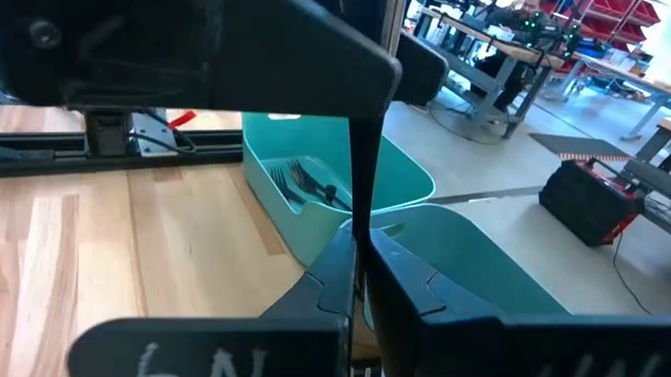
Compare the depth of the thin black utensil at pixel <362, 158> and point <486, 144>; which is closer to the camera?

thin black utensil at pixel <362, 158>

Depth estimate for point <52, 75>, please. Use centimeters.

7.2

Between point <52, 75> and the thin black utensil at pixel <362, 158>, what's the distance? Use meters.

0.070

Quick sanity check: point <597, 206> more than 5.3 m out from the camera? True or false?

false

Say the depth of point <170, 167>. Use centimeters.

51.8

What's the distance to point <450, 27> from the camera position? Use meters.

3.386

